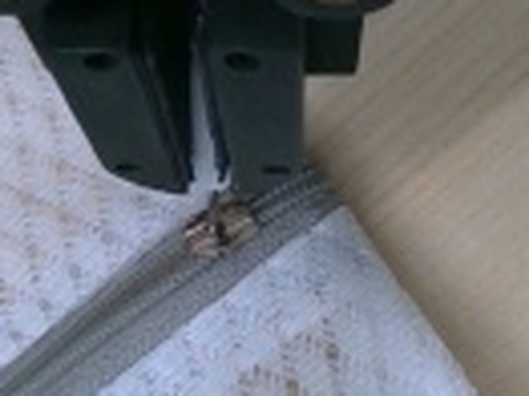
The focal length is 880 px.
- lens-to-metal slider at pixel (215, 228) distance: 0.121 meters.
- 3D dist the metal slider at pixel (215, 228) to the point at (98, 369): 0.027 meters.
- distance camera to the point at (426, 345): 0.123 meters.
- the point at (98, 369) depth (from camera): 0.127 meters.
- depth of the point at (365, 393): 0.124 meters.
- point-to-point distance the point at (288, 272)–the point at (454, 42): 0.040 meters.
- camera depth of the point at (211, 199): 0.121 meters.
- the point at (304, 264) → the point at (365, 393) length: 0.021 meters.
